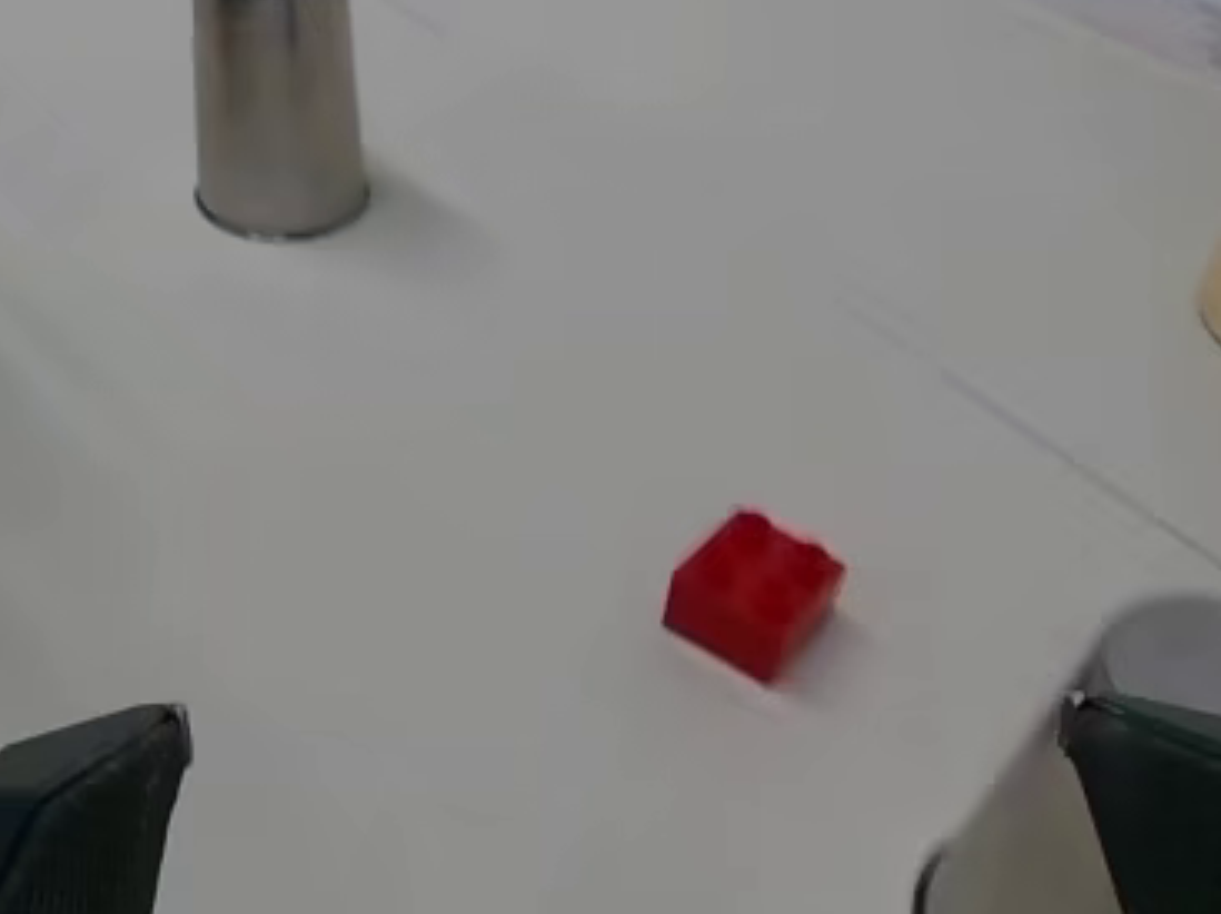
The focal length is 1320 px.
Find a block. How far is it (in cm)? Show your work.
Location: (755, 592)
Edges: (691, 558), (815, 629)
Apparent span = sqrt((815 - 691)**2 + (629 - 558)**2) = 143 px
Physical span ~ 3.3 cm
Depth = focal length * physical span / apparent span = 1320 * 3.3 / 143 = 30.5 cm
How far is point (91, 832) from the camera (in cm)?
8.1
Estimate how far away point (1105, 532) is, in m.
0.352
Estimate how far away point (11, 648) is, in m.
0.300
